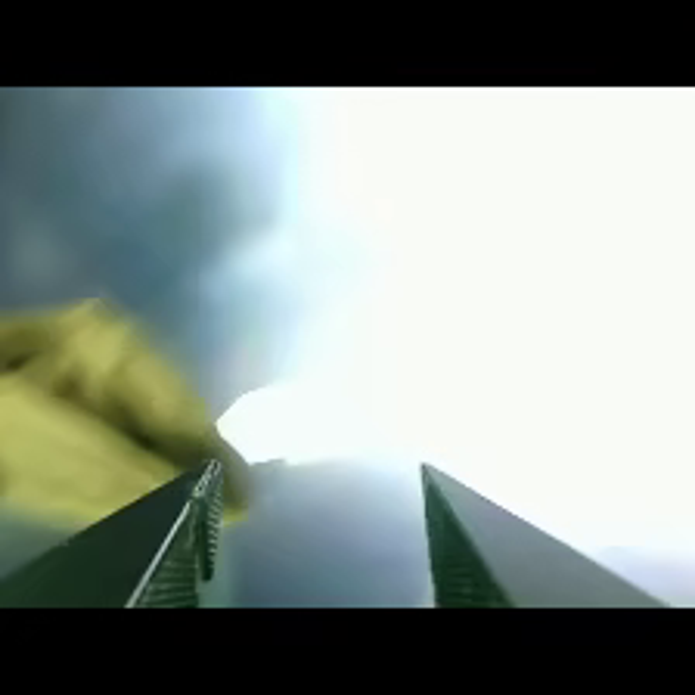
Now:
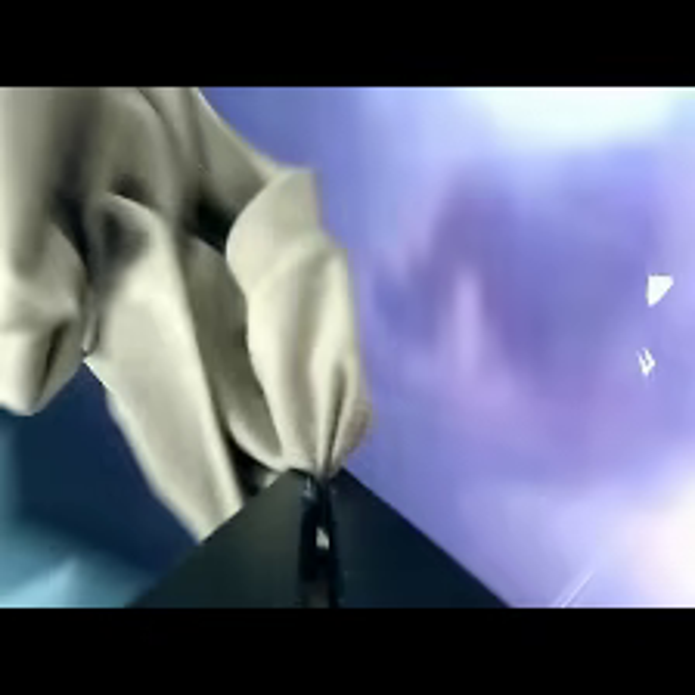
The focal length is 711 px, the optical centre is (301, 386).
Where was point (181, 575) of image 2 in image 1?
on the gripper
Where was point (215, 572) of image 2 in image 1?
on the gripper
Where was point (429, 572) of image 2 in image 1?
on the gripper
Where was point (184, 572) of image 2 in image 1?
on the gripper
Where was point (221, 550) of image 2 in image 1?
on the gripper
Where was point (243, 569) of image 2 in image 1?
on the gripper
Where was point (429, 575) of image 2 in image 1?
on the gripper
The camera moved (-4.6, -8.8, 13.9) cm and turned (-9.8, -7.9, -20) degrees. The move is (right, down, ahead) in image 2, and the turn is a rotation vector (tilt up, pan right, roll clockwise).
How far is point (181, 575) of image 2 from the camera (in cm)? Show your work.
In image 1: it moves with the camera, so can't triangulate
Depth by eye ≈ 10.7 cm
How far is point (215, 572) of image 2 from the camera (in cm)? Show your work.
In image 1: it moves with the camera, so can't triangulate
Depth by eye ≈ 10.8 cm
